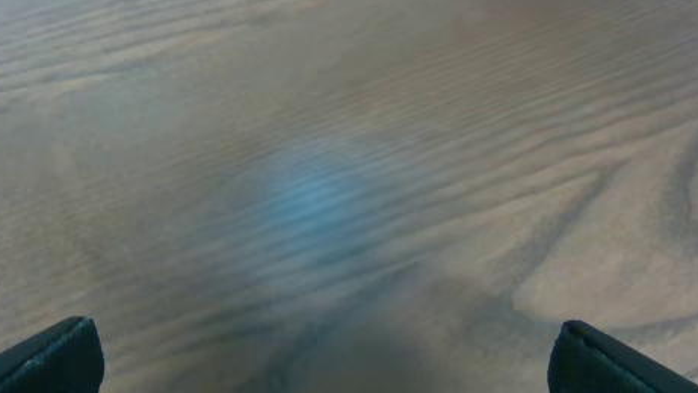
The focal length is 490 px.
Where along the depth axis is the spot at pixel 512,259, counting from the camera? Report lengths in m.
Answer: 0.216 metres.
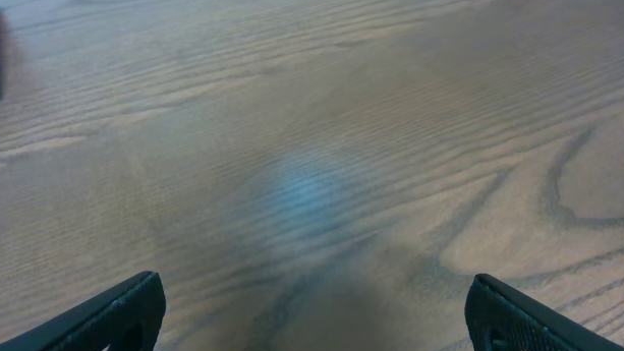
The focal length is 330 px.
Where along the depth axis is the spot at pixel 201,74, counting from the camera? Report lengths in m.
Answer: 0.311 metres.
